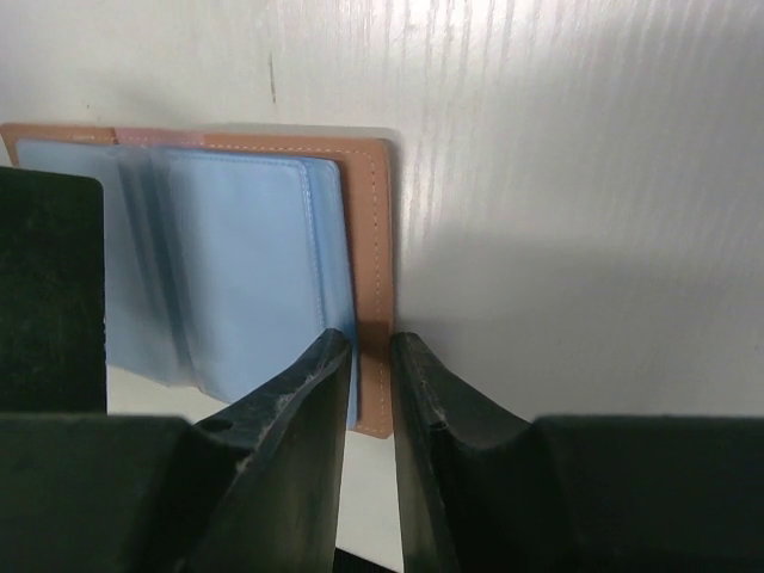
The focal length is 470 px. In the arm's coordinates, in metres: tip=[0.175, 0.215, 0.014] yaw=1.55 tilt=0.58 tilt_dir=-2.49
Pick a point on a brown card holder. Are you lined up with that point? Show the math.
Brown card holder: at (362, 160)
Spot straight below the gripper: (376, 341)
Error right in the image ≈ -0.004 m
Error up in the image ≈ 0.057 m
Image right, in the arm's axes = (cos(yaw), sin(yaw)) = (cos(1.55), sin(1.55)) = (0.021, 1.000)
Image up, in the arm's axes = (-sin(yaw), cos(yaw)) = (-1.000, 0.021)
Move = error right × image right + error up × image up = -0.004 × (0.021, 1.000) + 0.057 × (-1.000, 0.021) = (-0.057, -0.003) m
Target = tip + move = (0.175, 0.215) + (-0.057, -0.003) = (0.118, 0.212) m
Distance to move = √((-0.057)² + (-0.003)²) = 0.057 m
Lined up (within 0.02 m)? 0.057 ≥ 0.02, so no
